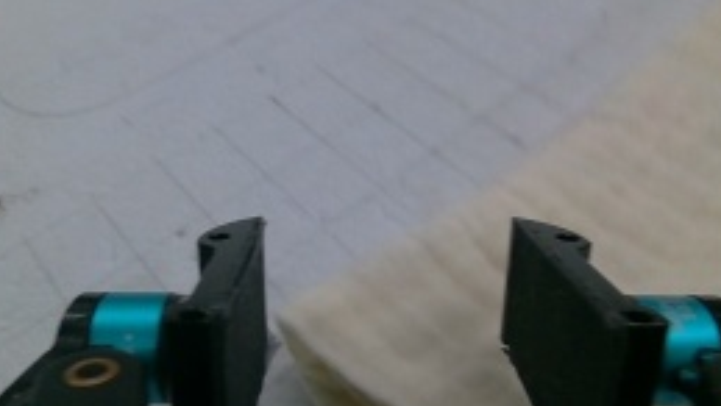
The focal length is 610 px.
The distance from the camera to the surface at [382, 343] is 11.4 centimetres.
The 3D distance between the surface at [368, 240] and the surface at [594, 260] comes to 5.4 centimetres.
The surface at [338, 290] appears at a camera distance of 12.4 centimetres.
